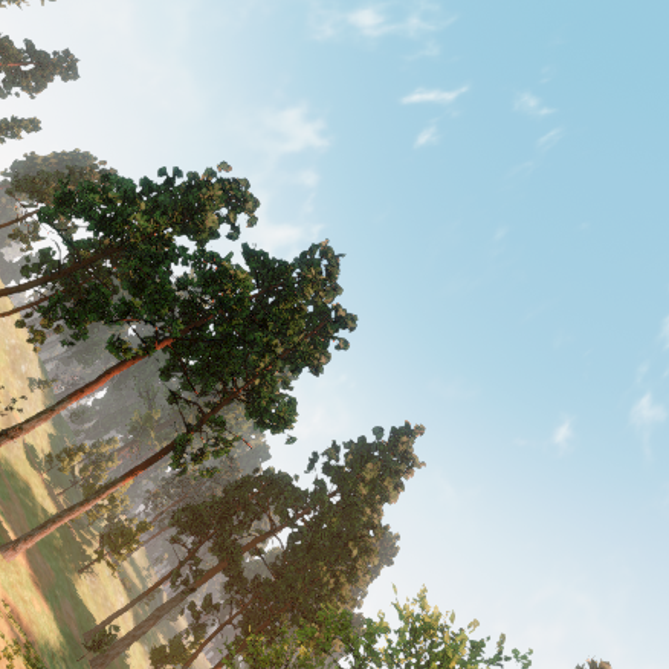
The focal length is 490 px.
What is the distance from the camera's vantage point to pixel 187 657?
5098 cm

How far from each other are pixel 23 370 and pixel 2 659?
5984 centimetres

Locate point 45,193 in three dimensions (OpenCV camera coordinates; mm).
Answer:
(-34729, -16867, 58878)

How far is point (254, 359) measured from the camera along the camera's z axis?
40960 mm

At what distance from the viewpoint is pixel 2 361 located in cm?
6659

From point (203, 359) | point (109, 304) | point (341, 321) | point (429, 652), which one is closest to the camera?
point (109, 304)

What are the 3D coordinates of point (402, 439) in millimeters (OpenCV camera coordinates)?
(8527, 13264, 61445)

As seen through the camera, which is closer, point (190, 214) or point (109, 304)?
point (109, 304)

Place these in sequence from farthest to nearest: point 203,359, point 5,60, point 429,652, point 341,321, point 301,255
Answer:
point 5,60
point 341,321
point 301,255
point 203,359
point 429,652

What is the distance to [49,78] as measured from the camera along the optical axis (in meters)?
70.1

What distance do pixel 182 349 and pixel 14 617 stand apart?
2116 cm

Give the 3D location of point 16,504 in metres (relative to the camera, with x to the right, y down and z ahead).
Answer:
(-31.23, 16.73, 47.53)

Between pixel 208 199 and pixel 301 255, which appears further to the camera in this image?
pixel 301 255

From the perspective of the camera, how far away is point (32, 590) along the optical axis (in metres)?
37.0

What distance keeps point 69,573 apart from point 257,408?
1153 inches

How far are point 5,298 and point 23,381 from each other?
574 inches

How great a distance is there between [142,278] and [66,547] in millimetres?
36199

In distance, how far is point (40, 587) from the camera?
128 ft

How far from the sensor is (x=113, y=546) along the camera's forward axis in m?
55.4

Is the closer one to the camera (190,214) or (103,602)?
(190,214)

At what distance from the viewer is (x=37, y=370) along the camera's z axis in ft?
256

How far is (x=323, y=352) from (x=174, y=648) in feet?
114

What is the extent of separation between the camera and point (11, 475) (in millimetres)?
51932
